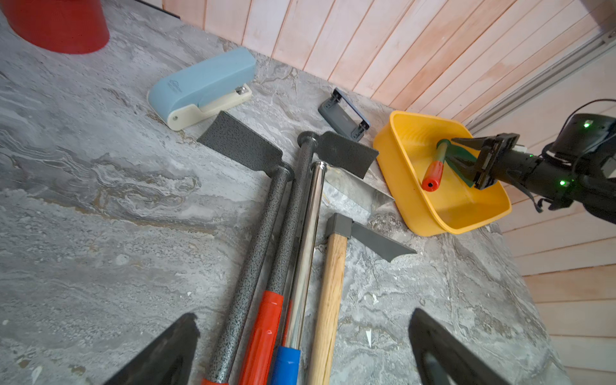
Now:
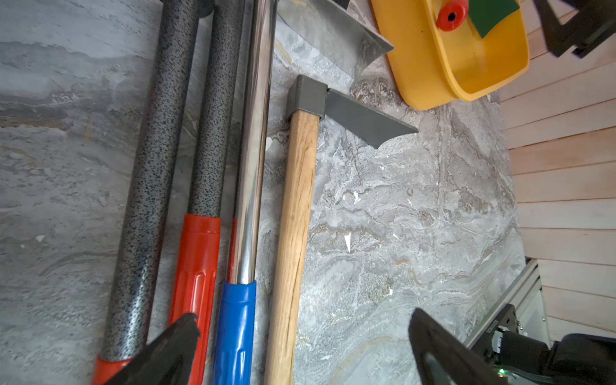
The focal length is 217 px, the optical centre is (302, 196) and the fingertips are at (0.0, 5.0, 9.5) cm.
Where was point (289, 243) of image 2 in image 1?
[324, 324]
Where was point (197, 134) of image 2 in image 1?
[275, 243]
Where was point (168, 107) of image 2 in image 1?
[268, 228]
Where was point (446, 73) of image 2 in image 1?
[433, 215]
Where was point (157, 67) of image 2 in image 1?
[265, 208]
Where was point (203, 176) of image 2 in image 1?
[278, 268]
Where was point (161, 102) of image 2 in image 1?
[265, 226]
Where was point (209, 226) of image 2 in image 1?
[277, 300]
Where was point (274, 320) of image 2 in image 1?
out of view
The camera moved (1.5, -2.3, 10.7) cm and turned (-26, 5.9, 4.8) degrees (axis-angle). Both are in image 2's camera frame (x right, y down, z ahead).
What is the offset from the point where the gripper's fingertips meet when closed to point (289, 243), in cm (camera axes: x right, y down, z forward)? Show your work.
Match in image 1: (324, 324)
Lens distortion: small, but non-square pixels can throw off triangulation
Estimated depth ≈ 18.0 cm
Right of the camera ≈ -1.1 cm
Down from the camera ≈ 3.7 cm
Offset = (right, down, depth) - fingertips = (-1.1, 3.7, 18.0) - (0.0, 5.0, 9.5) = (-1.1, -1.3, 8.5) cm
Would the fingertips close on that exact spot? no
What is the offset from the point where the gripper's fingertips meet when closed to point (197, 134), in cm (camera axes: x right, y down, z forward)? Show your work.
Match in image 1: (275, 243)
Lens distortion: small
Without the rotation = (275, 243) rotated by (26, -5.9, -4.8) degrees = (251, 146)
Shift in x = 251 - 197 = 54 px
Pixels from centre = 251 - 302 = -51 px
Depth = (focal length * move right - pixels from centre * move ahead) / shift = (217 * 1.5 - (-51) * 10.7) / 54 = (325.5 - (-545.7)) / 54 = 871.2 / 54 = 16.1 cm
Right of the camera ≈ -7.9 cm
Down from the camera ≈ -4.3 cm
Offset = (right, down, depth) - fingertips = (-7.9, -4.3, 16.1) - (0.0, 5.0, 9.5) = (-7.9, -9.3, 6.6) cm
Would the fingertips close on that exact spot? no
